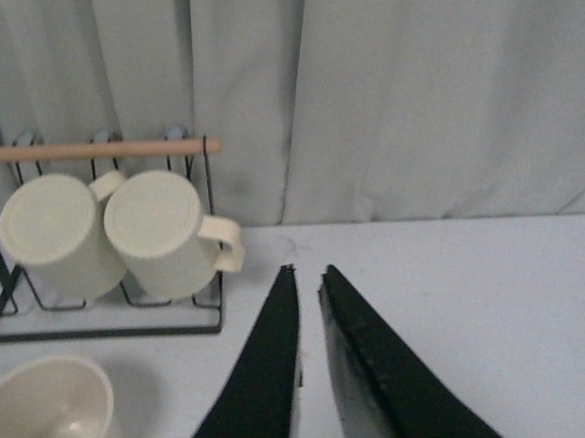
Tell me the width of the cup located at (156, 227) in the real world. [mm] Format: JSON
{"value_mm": 69}
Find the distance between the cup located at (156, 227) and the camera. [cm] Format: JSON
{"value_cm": 36.5}
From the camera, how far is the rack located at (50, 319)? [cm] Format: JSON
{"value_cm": 48.1}
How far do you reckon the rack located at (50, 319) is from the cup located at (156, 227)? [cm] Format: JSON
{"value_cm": 20.1}
